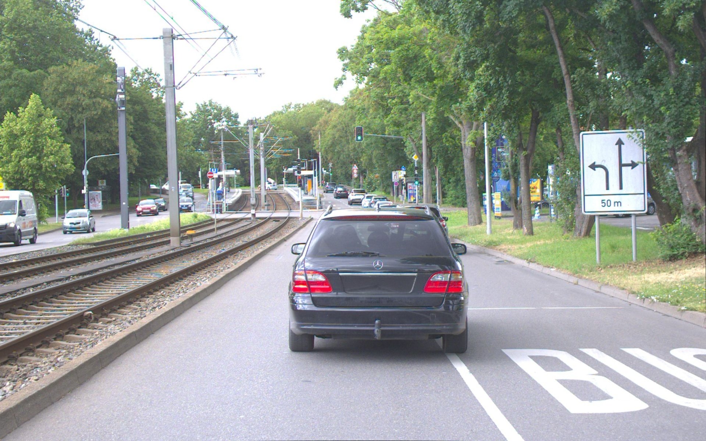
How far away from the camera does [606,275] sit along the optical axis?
23.1m

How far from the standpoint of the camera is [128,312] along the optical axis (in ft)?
55.2

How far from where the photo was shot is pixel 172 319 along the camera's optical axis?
15.3 m

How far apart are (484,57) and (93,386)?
940 inches

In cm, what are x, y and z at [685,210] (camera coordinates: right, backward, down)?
(652, -2453, -11)

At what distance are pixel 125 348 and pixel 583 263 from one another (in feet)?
50.8

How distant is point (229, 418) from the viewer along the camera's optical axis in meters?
9.07

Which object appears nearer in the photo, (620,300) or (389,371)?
(389,371)

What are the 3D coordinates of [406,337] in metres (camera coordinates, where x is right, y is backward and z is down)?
(0.51, -11.51, 1.10)

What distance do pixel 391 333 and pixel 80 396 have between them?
2.89 metres

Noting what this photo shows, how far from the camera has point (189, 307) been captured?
17073 millimetres

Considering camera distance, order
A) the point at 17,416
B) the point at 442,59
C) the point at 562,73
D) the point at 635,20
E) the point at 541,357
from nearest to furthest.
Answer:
the point at 17,416 → the point at 541,357 → the point at 635,20 → the point at 562,73 → the point at 442,59

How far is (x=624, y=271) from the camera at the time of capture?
23.2 m

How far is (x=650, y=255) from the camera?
82.9 ft

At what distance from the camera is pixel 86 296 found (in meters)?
20.7

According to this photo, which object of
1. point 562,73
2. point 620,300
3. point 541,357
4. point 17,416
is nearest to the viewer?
point 17,416

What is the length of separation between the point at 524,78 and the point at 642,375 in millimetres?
23727

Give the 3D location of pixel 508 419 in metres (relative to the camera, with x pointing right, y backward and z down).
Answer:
(1.14, -9.10, 1.46)

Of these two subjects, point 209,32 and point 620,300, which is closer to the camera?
point 620,300

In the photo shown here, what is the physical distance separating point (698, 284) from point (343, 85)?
40.4m

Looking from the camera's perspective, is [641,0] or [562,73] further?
[562,73]

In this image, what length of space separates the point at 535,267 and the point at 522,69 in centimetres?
727

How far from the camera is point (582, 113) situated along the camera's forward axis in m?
32.9
